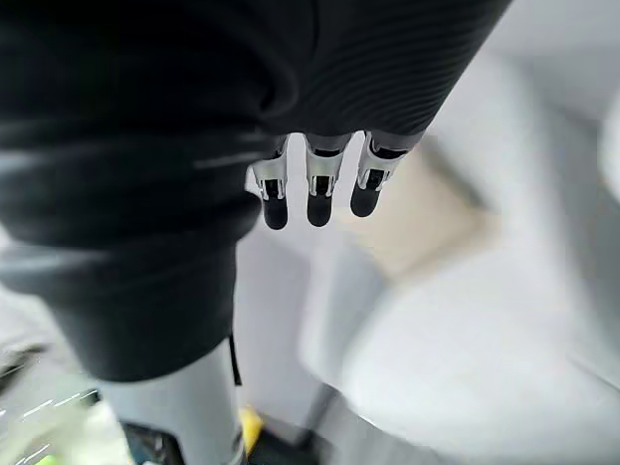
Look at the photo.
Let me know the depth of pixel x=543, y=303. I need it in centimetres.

Its depth is about 36.4 cm.

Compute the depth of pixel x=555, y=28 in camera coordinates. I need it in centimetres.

I'd estimate 58.3 cm.

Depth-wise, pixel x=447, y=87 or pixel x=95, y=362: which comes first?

Looks like pixel x=95, y=362.

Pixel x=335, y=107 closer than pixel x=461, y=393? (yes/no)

yes

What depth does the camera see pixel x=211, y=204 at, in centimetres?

Close to 5.4 cm.

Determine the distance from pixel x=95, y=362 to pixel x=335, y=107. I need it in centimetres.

Around 6.6 cm, point to point.

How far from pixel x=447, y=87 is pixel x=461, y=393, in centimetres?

Roughly 53.9 cm.

